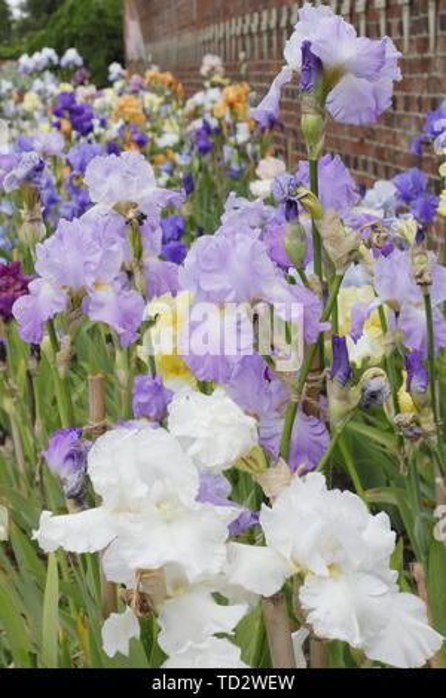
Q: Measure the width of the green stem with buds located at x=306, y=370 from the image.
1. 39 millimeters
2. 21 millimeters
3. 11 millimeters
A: 3. 11 millimeters
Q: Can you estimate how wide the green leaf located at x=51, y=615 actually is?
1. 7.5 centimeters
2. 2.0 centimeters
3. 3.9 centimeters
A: 2. 2.0 centimeters
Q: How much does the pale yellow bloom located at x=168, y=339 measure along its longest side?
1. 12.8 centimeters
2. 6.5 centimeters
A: 1. 12.8 centimeters
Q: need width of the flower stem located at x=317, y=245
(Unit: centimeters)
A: 1.1 centimeters
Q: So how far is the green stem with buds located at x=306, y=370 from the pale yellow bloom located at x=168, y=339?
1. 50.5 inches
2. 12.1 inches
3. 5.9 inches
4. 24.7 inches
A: 2. 12.1 inches
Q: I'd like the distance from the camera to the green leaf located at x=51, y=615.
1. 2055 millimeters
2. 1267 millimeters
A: 1. 2055 millimeters
